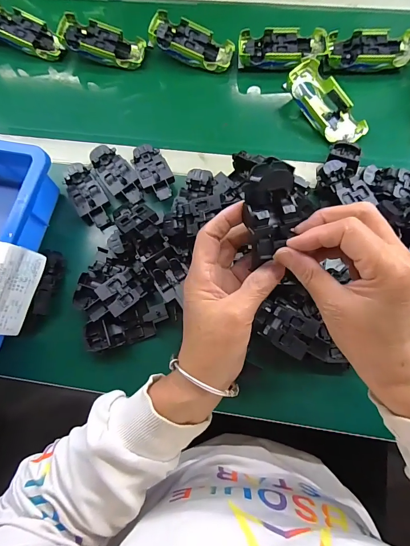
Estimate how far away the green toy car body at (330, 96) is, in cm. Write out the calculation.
Edges: (296, 66), (355, 143)
Actual size ≈ 14.0 cm
Size in pixels = sqrt((355 - 296)^2 + (143 - 66)^2) = 97 px
Focal length ≈ 320 px
Distance = focal length * actual size / size in pixels = 320 * 14.0 / 97 = 46.2 cm
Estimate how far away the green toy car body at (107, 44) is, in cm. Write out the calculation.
Edges: (58, 25), (144, 59)
Actual size ≈ 15.0 cm
Size in pixels = sqrt((144 - 58)^2 + (59 - 25)^2) = 92 px
Distance = focal length * actual size / size in pixels = 320 * 15.0 / 92 = 52.2 cm
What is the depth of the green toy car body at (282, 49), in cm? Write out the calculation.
Edges: (237, 49), (327, 49)
Actual size ≈ 13.9 cm
Size in pixels = 327 - 237 = 90 px
Distance = focal length * actual size / size in pixels = 320 * 13.9 / 90 = 49.4 cm
